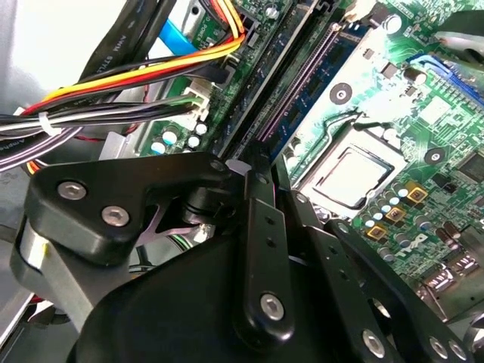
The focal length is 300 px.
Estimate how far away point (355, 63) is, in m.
0.15
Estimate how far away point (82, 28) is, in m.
0.16
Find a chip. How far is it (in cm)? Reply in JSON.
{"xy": [471, 166], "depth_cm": 18.5}
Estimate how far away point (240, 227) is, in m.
0.09
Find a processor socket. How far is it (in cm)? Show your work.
Pixel: (358, 164)
Edge pixels: (326, 207), (380, 138)
Apparent size = sqrt((380 - 326)^2 + (207 - 138)^2) = 88 px
True size: about 5.4 cm
Distance = focal length * true size / apparent size = 300 * 5.4 / 88 = 18.4 cm
